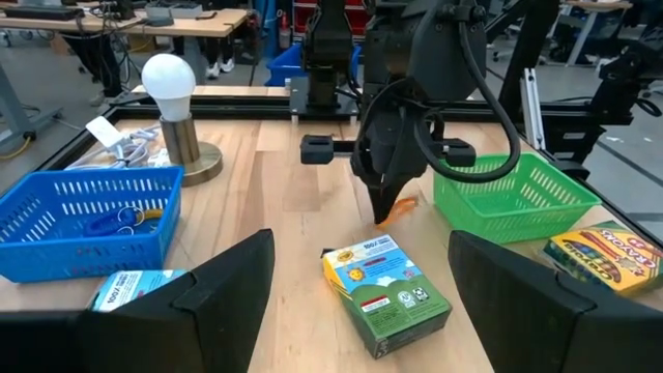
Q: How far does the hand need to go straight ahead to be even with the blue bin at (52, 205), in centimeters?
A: The blue bin at (52, 205) is 22.9 centimetres ahead.
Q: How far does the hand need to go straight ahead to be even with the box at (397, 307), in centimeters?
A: The box at (397, 307) is 12.3 centimetres ahead.
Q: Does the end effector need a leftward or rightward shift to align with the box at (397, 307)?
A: Pretty sure it's right.
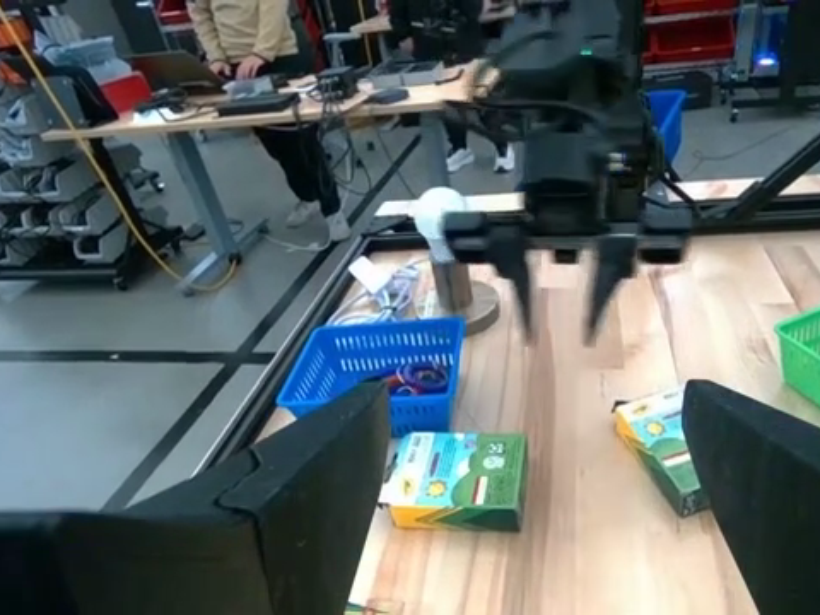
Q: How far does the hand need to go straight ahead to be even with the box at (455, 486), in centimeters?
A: The box at (455, 486) is 24.3 centimetres ahead.
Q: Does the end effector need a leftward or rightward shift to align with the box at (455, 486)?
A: Pretty sure it's left.
